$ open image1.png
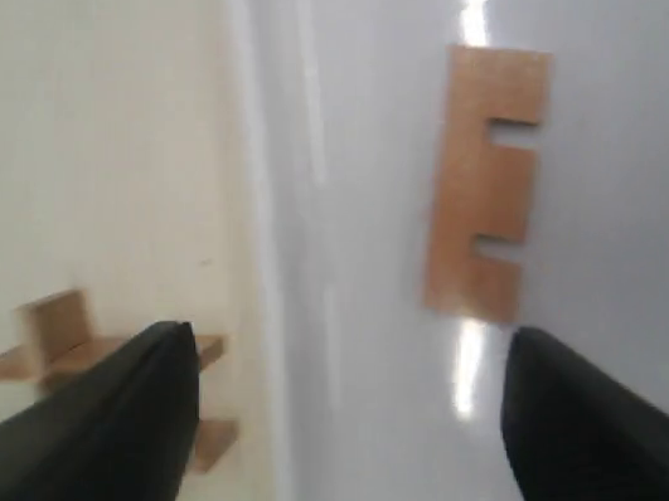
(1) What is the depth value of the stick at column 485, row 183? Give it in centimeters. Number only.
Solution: 17.0
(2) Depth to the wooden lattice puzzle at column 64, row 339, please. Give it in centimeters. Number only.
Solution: 21.4
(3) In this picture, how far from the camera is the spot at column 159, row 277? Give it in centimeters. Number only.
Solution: 21.2
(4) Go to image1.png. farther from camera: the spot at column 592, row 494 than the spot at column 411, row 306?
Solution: no
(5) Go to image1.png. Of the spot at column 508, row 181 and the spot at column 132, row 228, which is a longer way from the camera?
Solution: spot at column 132, row 228
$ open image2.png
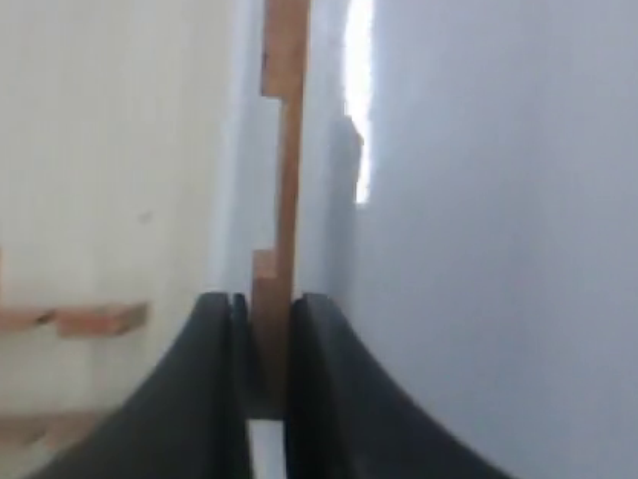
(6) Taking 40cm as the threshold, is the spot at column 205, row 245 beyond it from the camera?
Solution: no
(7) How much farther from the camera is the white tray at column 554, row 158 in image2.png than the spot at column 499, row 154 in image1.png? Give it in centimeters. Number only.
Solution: 5.0
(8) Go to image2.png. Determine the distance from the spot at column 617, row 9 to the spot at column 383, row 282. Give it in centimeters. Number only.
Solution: 10.1
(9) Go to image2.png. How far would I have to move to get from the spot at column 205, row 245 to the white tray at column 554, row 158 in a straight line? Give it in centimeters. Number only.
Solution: 10.4
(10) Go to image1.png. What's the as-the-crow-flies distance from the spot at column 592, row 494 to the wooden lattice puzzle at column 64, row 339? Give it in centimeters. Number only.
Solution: 18.2
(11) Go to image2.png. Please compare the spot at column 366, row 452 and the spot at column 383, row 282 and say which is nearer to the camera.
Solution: spot at column 366, row 452
